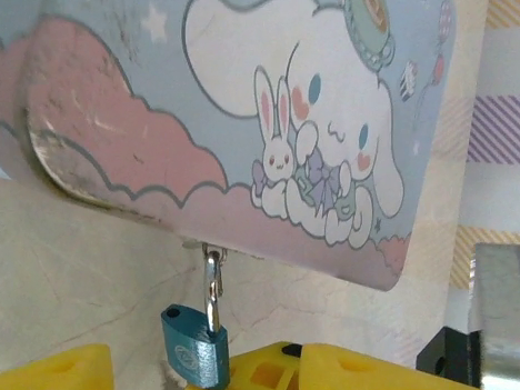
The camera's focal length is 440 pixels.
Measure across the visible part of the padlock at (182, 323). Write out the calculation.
Real size: about 2.0 cm
Edge pixels: (163, 325), (219, 321)
Size in the image = sqrt((219 - 163)^2 + (325 - 321)^2) = 56 px
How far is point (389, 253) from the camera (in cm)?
16.9
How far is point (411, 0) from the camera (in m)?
0.148
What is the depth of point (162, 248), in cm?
18.4
